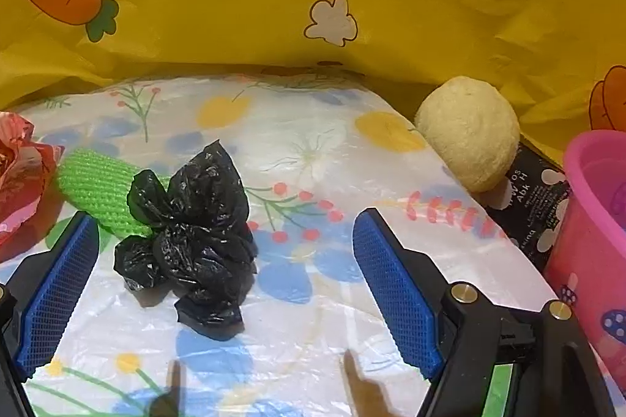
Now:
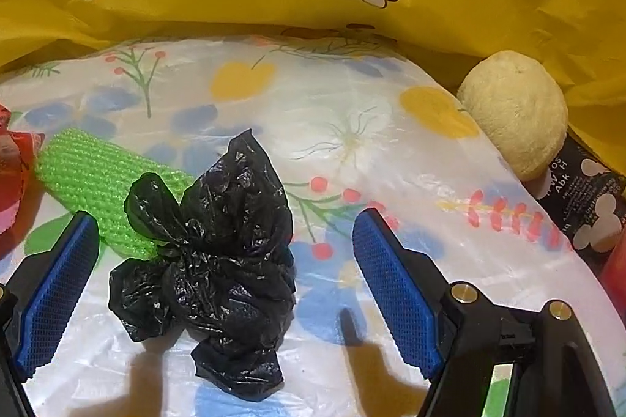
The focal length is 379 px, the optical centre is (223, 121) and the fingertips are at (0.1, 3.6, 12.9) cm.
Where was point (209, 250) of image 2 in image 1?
[187, 221]
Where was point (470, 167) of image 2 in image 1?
[414, 174]
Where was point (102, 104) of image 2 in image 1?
[107, 132]
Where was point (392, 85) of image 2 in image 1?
[350, 111]
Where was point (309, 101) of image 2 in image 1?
[278, 126]
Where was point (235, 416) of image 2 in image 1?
[207, 351]
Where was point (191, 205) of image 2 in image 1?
[174, 188]
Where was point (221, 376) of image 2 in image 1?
[196, 319]
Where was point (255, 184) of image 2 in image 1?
[219, 174]
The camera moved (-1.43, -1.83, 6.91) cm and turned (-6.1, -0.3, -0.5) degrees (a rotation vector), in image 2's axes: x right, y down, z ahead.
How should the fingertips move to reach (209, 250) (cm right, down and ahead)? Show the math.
Match in image 1: (187, 221)
Lens distortion: small
Without the rotation = (187, 221) rotated by (6.1, 0.3, 0.5) degrees = (189, 179)
Shift in y = 179 − 250 = -71 px
Pixels from centre = 179 − 121 = 58 px
Depth = (focal length × move down − pixels from centre × move ahead) ÷ shift = (379 × (-1.83) − 58 × 6.91) ÷ (-71) = (-693.57 − 400.78) ÷ (-71) = -1094.35 ÷ (-71) = 15.4 cm
Right of the camera ≈ -0.6 cm
Down from the camera ≈ 5.5 cm
From the fingertips = (right, down, depth) − fingertips = (-0.6, 5.5, 15.4) − (0.1, 3.6, 12.9) = (-0.7, 1.9, 2.5) cm
If I closed now, would that point be between the fingertips? no
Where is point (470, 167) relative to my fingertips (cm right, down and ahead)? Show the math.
Match in image 1: (414, 174)
Lens distortion: too large to triangulate
Depth by eye ≈ 23.6 cm
Right of the camera ≈ 18.3 cm
Down from the camera ≈ 3.4 cm
From the fingertips = (right, down, depth) − fingertips = (18.3, 3.4, 23.6) − (0.1, 3.6, 12.9) = (18.2, -0.2, 10.7) cm
If I closed now, would that point be between the fingertips? no
